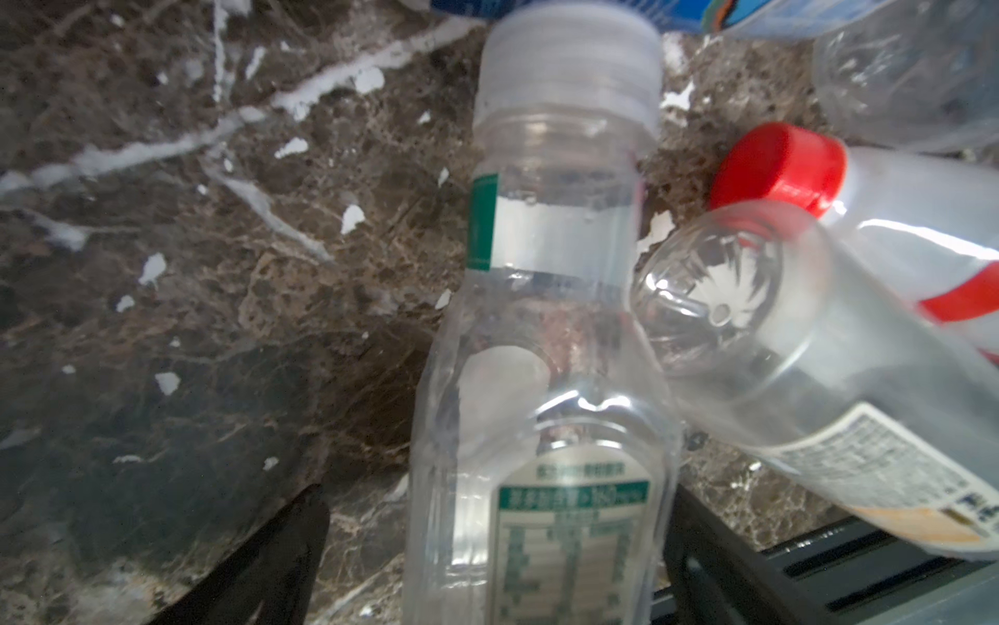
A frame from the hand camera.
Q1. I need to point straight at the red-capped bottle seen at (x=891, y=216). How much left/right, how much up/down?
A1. right by 4.4 inches, then up by 2.5 inches

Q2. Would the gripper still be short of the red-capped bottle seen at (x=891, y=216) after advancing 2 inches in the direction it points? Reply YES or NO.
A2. NO

